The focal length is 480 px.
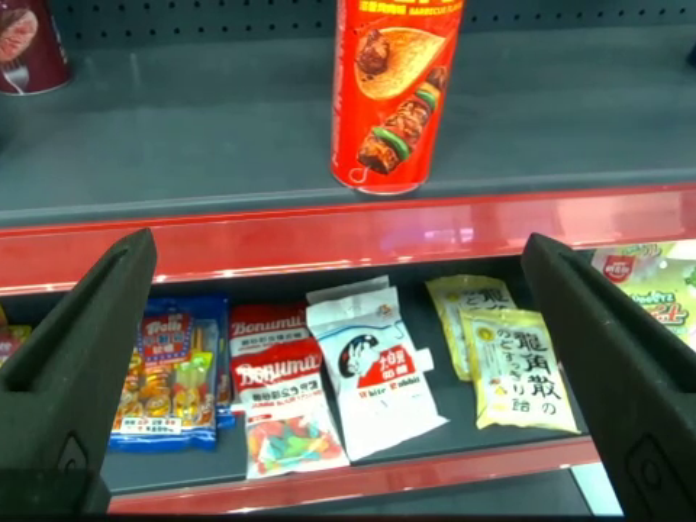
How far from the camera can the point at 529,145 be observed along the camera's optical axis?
36.0 centimetres

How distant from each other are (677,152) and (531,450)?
434mm

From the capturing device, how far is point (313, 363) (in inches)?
25.12

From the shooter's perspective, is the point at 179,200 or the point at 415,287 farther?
the point at 415,287

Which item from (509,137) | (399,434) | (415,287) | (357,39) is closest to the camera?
(357,39)

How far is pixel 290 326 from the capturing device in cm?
68.0

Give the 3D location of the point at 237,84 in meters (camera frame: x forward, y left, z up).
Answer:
(0.419, 0.101, 0.158)

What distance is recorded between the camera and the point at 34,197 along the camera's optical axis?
0.279m

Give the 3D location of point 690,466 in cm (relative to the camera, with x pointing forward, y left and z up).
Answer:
(7.7, -5.3, -3.2)

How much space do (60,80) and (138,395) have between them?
1.295ft

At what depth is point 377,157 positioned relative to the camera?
0.279 m

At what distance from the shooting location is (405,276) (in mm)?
798

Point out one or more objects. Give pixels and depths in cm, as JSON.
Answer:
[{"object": "red shelf lip", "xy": [279, 239], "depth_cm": 28.4}]

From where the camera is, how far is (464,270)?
820mm

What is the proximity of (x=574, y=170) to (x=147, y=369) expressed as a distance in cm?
55.2

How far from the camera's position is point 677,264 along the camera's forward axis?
623 millimetres

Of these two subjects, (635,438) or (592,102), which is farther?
(592,102)

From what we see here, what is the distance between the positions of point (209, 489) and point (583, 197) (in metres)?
0.511
